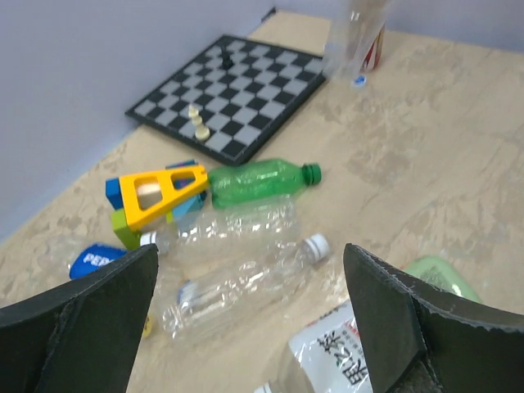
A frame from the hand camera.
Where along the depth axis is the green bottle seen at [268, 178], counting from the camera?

43.7 centimeters

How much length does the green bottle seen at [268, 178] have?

15.8 centimeters

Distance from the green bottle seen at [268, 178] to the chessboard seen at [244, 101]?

21.9 centimeters

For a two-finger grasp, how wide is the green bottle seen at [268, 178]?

5.1 centimeters

